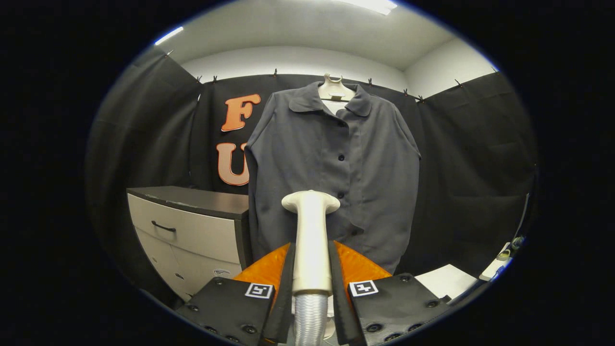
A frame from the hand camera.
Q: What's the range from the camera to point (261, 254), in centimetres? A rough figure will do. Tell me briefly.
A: The camera is separated from point (261, 254) by 35 cm.
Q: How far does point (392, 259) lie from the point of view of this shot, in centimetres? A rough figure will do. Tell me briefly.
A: From where the picture was taken, point (392, 259) is about 34 cm away.
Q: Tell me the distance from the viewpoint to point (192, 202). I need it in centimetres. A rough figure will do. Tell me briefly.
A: Point (192, 202) sits 36 cm from the camera.
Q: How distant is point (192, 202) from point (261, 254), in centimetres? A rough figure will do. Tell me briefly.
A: The actual distance between point (261, 254) and point (192, 202) is close to 26 cm.
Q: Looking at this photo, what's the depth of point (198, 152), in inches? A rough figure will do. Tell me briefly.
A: In camera coordinates, point (198, 152) has a depth of 38 in.
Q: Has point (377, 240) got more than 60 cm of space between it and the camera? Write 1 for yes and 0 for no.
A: 0
